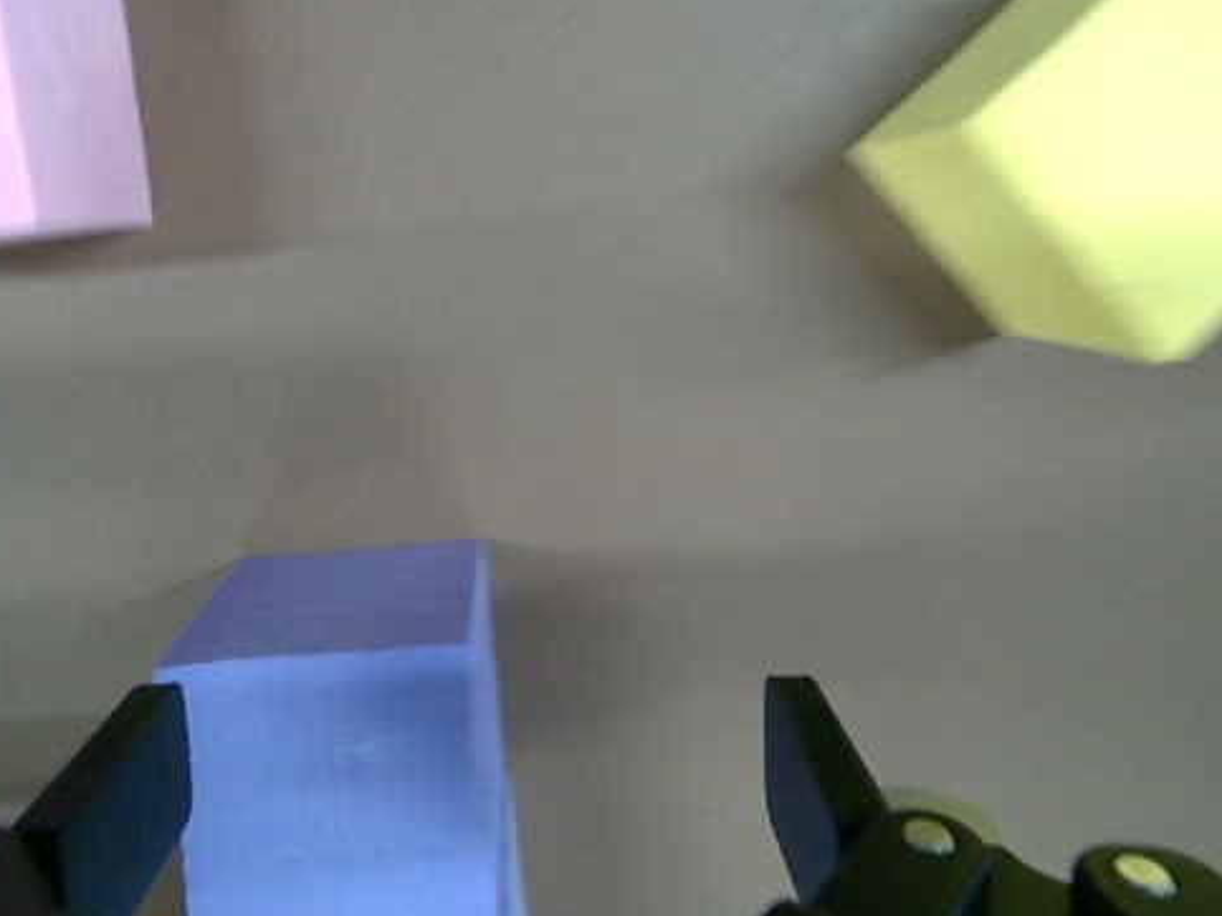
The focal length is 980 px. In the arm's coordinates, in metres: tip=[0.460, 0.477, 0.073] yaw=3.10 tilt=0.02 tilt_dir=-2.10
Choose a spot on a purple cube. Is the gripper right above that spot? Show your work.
Purple cube: at (347, 757)
Where the gripper would land: (480, 671)
Offset right in the image: about -0.023 m
Offset up in the image: about -0.014 m
Image right, in the arm's axes = (cos(yaw), sin(yaw)) = (cos(3.10), sin(3.10)) = (-0.999, 0.042)
Image up, in the arm's axes = (-sin(yaw), cos(yaw)) = (-0.042, -0.999)
Move = offset right * image right + offset up * image up = -0.023 * (-0.999, 0.042) + (-0.014) * (-0.042, -0.999) = (0.024, 0.013) m
Goal = tip + move = (0.460, 0.477) + (0.024, 0.013) = (0.484, 0.490) m
Length of the move = sqrt(0.024^2 + 0.013^2) = 0.027 m
Lined up (within 0.02 m)? 0.027 >= 0.02, so no
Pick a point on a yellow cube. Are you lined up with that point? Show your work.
Yellow cube: at (1119, 125)
Where the gripper would land: (480, 671)
Offset right in the image: about 0.115 m
Offset up in the image: about 0.096 m
Image right, in the arm's axes = (cos(yaw), sin(yaw)) = (cos(3.10), sin(3.10)) = (-0.999, 0.042)
Image up, in the arm's axes = (-sin(yaw), cos(yaw)) = (-0.042, -0.999)
Move = offset right * image right + offset up * image up = 0.115 * (-0.999, 0.042) + 0.096 * (-0.042, -0.999) = (-0.119, -0.091) m
Goal = tip + move = (0.460, 0.477) + (-0.119, -0.091) = (0.341, 0.386) m
Length of the move = sqrt((-0.119)^2 + (-0.091)^2) = 0.150 m
Lined up (within 0.02 m)? 0.150 >= 0.02, so no
